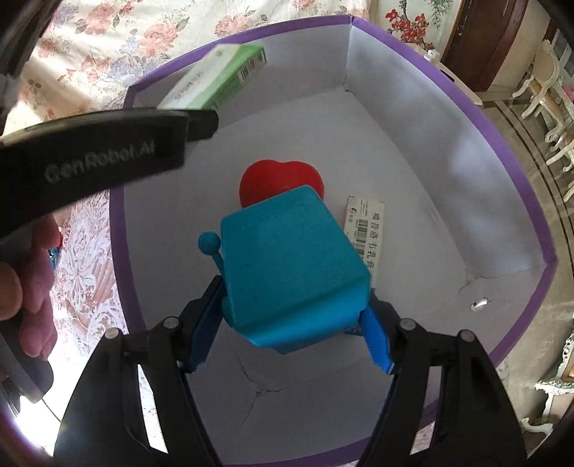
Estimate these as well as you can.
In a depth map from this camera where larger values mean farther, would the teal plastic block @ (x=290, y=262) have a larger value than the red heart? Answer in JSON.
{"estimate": "no"}
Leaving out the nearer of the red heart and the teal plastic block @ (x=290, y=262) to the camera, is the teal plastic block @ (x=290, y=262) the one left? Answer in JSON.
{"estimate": "no"}
